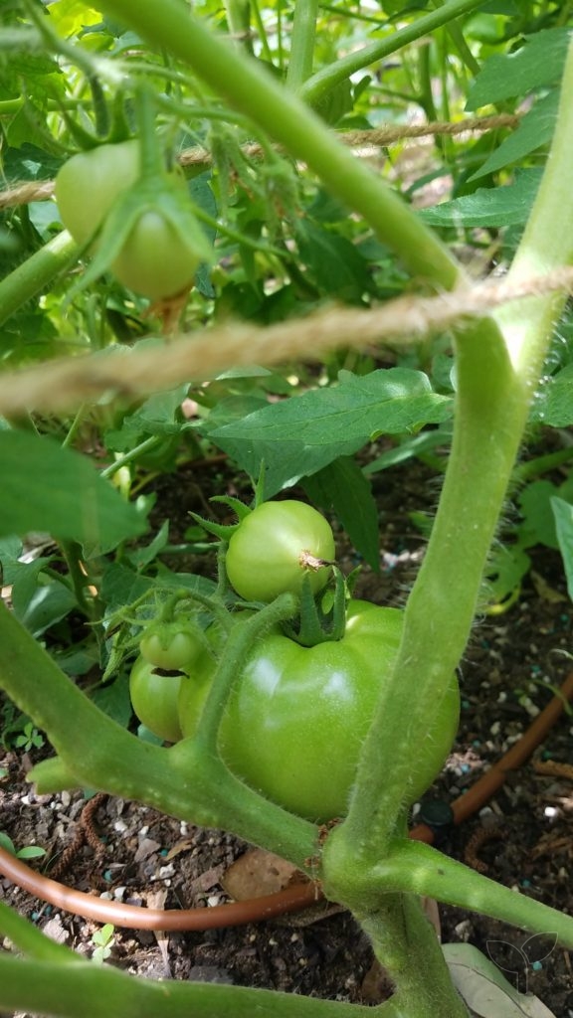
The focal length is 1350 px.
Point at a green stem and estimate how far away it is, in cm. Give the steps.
Position in the image: (237, 663)
Edges: (196, 745), (284, 593)
Span in the image = sqrt((284 - 196)^2 + (745 - 593)^2) = 176 px
True span ≈ 5.1 cm
Distance from the camera = focal length * true span / span in the image = 1350 * 5.1 / 176 = 39.1 cm
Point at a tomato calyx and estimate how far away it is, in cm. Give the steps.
Position in the image: (318, 617)
Edges: (300, 645), (343, 578)
Span in the image = sqrt((343 - 300)^2 + (645 - 578)^2) = 80 px
True span ≈ 2.5 cm
Distance from the camera = focal length * true span / span in the image = 1350 * 2.5 / 80 = 42.2 cm
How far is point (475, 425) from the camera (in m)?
0.327
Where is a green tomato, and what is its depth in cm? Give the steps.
Position in the image: (321, 715)
Edges: (228, 765), (454, 676)
Span in the image = sqrt((454 - 228)^2 + (765 - 676)^2) = 243 px
True span ≈ 7.3 cm
Distance from the camera = focal length * true span / span in the image = 1350 * 7.3 / 243 = 40.6 cm
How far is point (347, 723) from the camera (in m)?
0.401
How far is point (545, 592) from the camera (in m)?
0.630
